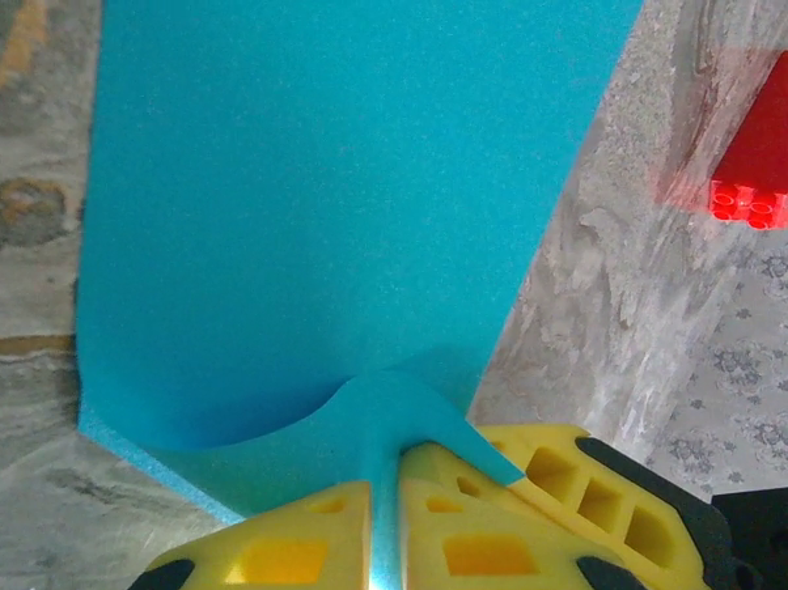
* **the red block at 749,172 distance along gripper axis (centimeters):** 18
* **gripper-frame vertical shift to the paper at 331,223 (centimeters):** up 5
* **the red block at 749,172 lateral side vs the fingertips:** right
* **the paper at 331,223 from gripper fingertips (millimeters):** 52
